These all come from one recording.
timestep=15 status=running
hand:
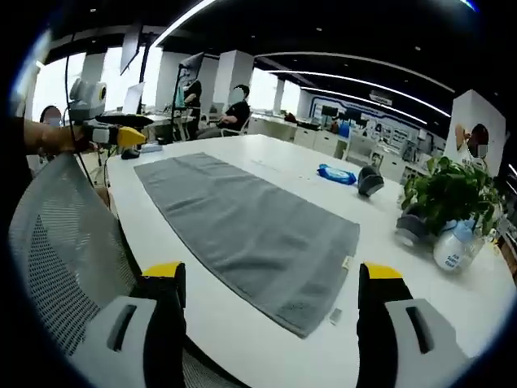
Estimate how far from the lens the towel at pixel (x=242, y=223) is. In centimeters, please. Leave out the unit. 36
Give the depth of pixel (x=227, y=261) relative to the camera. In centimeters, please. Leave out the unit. 27
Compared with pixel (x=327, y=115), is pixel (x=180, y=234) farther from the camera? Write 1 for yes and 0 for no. 0
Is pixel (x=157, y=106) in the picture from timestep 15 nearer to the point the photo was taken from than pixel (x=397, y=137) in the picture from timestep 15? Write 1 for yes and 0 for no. 1
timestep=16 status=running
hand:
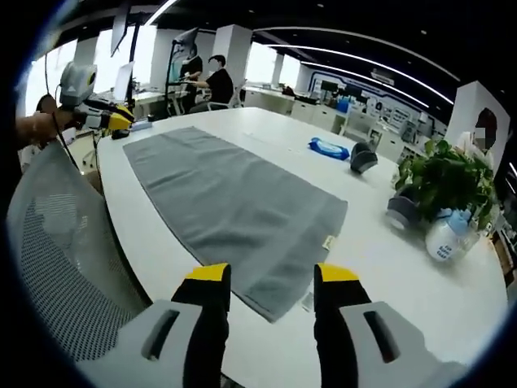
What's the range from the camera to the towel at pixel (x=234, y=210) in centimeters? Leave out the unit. 33
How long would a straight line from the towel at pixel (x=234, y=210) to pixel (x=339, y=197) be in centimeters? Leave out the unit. 27
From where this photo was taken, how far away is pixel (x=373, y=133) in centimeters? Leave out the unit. 210
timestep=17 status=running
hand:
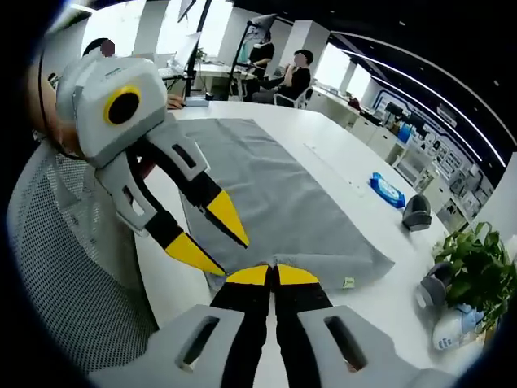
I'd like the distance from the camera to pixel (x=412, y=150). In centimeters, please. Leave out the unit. 166
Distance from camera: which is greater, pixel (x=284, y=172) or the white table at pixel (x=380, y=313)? pixel (x=284, y=172)
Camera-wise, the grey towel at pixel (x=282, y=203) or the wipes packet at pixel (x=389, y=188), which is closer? grey towel
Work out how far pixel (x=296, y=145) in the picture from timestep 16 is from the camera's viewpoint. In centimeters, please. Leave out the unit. 68
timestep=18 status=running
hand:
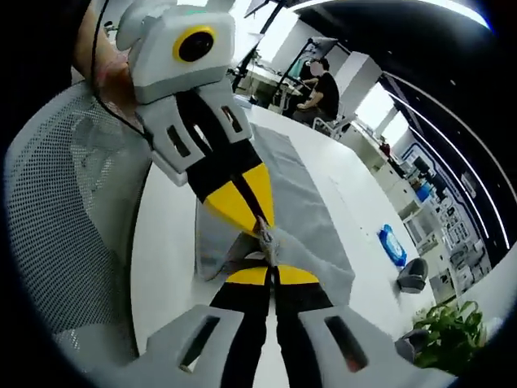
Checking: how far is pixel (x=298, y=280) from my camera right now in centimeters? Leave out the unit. 9
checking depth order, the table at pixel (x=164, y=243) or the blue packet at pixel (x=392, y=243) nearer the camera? table
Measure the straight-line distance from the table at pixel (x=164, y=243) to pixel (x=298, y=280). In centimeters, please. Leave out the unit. 21
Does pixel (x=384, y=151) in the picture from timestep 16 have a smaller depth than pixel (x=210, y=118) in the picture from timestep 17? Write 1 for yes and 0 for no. 0
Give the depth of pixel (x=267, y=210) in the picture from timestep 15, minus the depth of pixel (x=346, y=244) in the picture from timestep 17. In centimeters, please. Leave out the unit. 9
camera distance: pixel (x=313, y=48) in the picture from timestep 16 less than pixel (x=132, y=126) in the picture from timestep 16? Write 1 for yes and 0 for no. 0
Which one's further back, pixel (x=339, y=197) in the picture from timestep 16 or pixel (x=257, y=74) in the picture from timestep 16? pixel (x=257, y=74) in the picture from timestep 16
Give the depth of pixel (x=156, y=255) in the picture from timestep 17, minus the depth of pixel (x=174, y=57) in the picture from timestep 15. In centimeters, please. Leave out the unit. -284
